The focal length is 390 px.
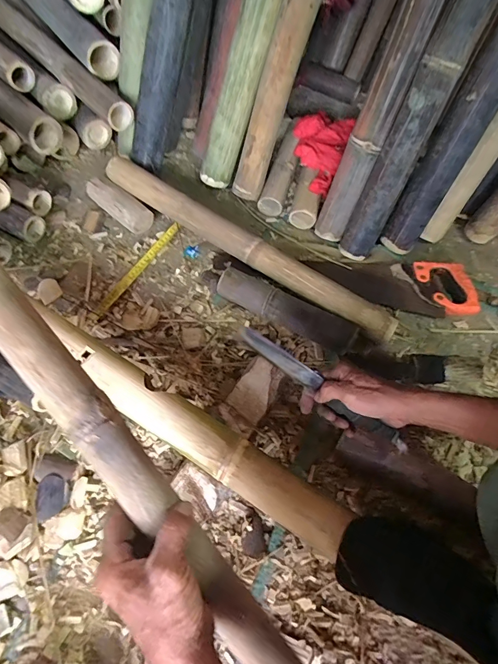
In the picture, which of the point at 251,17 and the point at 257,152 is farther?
the point at 257,152

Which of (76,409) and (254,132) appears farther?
(254,132)

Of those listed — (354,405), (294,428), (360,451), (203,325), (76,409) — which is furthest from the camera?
(203,325)

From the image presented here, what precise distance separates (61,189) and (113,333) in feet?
1.326

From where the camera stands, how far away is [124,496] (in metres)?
0.349

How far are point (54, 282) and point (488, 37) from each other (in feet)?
2.686

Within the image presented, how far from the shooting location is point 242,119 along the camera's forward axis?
2.485 feet

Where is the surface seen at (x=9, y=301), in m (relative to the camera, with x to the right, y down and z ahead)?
(-0.212, -0.027, 0.342)

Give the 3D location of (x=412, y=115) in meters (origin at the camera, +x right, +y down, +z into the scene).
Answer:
(0.261, -0.347, 0.619)

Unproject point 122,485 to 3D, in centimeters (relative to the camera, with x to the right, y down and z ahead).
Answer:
(-11.3, 13.7, 34.5)

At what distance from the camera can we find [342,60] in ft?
3.319

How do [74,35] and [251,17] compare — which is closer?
[251,17]

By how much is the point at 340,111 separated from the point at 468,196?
0.481 metres

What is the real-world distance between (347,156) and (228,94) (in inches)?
10.10

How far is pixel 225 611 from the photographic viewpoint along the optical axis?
350 mm

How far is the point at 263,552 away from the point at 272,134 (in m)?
0.735

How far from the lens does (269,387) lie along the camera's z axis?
610mm

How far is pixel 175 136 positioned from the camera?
3.018 ft

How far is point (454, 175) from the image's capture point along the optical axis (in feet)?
2.259

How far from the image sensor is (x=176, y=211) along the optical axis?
0.759 metres

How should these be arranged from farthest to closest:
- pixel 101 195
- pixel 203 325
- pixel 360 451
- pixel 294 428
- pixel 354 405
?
pixel 101 195
pixel 203 325
pixel 294 428
pixel 360 451
pixel 354 405

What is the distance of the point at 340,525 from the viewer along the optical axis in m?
0.482

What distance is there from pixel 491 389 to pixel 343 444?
0.990 feet
